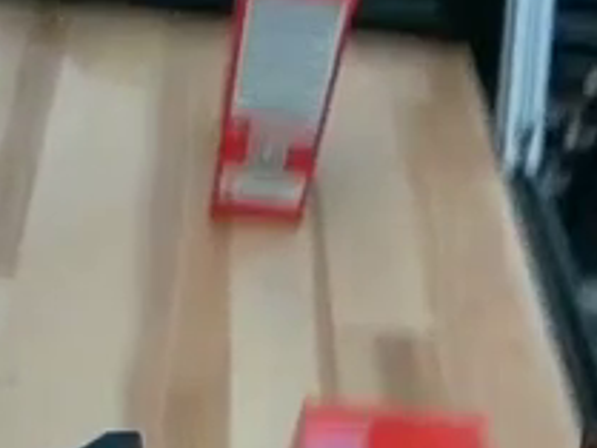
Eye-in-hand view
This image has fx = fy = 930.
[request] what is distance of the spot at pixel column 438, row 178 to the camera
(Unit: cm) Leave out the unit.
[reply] 48.3
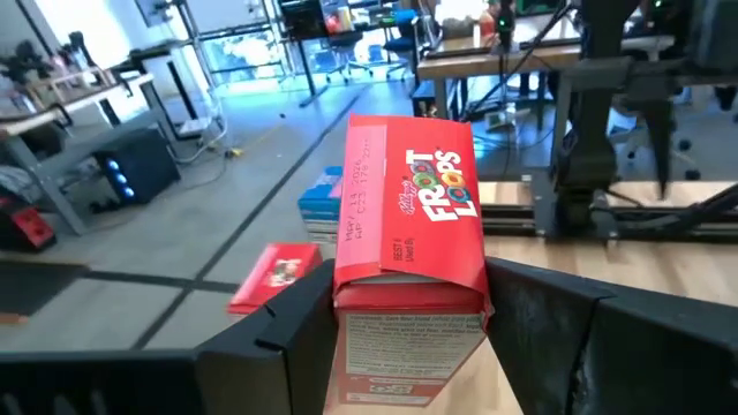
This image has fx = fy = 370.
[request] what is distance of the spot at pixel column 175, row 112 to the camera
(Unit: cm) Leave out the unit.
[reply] 413.2
